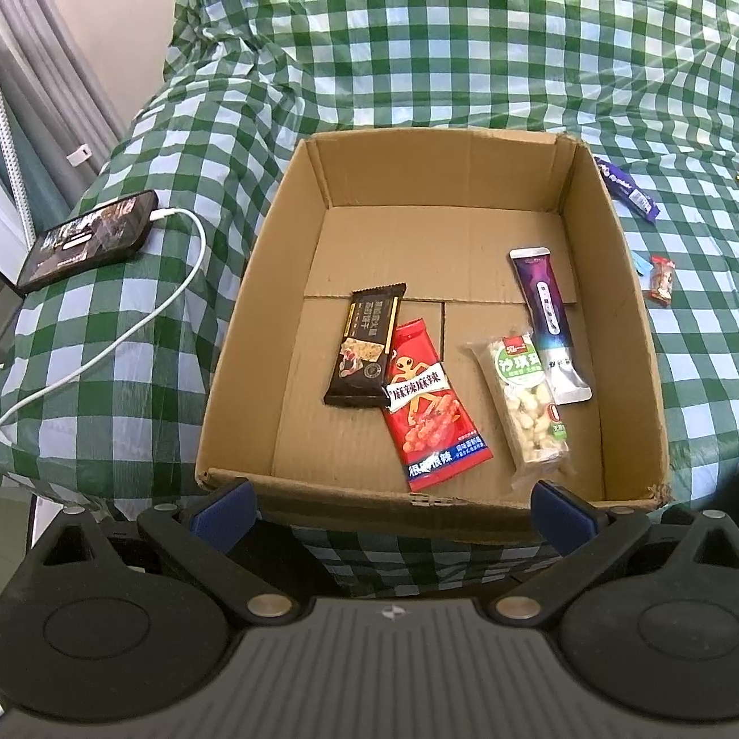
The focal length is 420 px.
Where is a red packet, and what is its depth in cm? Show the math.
Position in the image: (435, 435)
Opposite edges: (386, 420), (451, 389)
Size in pixels = √((451 - 386)² + (420 - 389)²) = 72 px
Physical size ≈ 5.7 cm
Depth = focal length · physical size / size in pixels = 420 · 5.7 / 72 = 33.2 cm
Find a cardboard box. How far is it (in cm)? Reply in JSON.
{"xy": [428, 208], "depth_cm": 44.1}
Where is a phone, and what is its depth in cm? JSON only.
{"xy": [112, 232], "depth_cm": 28.8}
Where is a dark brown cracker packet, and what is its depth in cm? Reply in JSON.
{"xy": [358, 373], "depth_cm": 33.4}
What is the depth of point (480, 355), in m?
0.345
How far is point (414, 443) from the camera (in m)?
0.318
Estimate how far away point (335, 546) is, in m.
0.355
